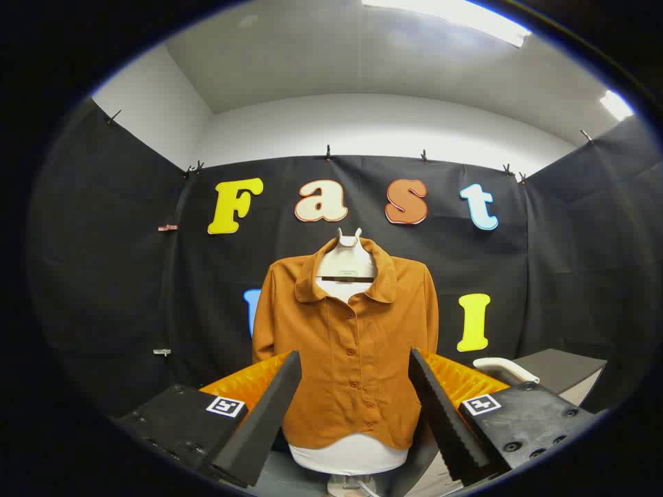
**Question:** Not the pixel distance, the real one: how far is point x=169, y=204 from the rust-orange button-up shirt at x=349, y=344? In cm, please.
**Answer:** 122.4 cm.

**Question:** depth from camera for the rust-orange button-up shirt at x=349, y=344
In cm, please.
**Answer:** 45.4 cm.

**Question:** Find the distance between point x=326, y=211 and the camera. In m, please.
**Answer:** 0.999 m.

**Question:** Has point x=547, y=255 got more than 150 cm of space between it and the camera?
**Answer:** No.

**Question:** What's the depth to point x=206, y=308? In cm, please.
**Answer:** 90.2 cm.

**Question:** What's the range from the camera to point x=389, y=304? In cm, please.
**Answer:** 47.7 cm.

